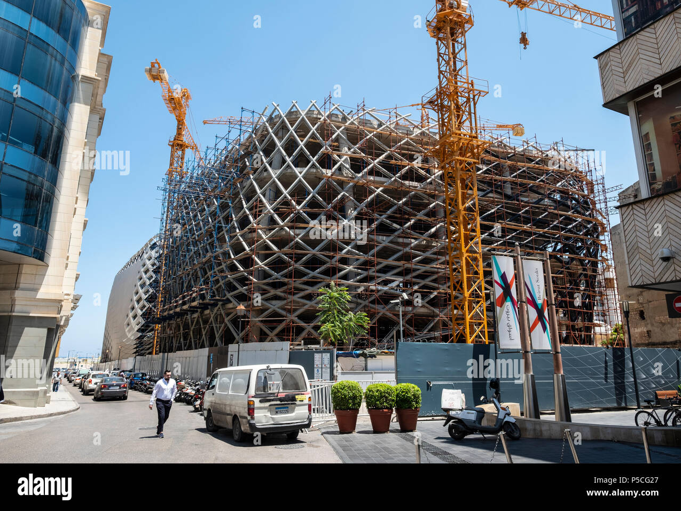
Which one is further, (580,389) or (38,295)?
(38,295)

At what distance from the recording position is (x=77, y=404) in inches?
801

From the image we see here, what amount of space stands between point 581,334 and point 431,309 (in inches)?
559

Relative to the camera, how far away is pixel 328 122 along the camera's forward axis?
3274 centimetres

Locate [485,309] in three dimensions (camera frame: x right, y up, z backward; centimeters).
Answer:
(844, -312, -2570)

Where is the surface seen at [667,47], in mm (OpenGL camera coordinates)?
(6651, 4229, -8974)

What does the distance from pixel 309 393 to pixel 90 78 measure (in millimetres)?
23655

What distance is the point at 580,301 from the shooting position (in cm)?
3605

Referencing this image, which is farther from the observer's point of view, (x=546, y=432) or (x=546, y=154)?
(x=546, y=154)

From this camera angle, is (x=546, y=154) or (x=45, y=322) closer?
(x=45, y=322)

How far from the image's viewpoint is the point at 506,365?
1556 cm

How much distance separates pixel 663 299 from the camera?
27488 millimetres

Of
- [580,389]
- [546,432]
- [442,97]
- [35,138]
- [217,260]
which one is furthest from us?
[217,260]

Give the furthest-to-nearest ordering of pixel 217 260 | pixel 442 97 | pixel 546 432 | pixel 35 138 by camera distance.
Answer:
1. pixel 217 260
2. pixel 442 97
3. pixel 35 138
4. pixel 546 432

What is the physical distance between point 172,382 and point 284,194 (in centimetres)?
2159

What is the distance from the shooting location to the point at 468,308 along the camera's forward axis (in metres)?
27.4

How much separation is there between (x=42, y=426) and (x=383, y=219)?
2345 centimetres

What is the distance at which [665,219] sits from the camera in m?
8.73

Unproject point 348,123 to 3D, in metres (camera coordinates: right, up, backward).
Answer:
(0.61, 10.06, -33.60)

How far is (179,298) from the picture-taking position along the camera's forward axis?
137ft

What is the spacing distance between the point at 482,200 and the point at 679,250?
27301 millimetres

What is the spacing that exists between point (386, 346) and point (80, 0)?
26.1 m

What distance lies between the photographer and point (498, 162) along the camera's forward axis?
3629cm
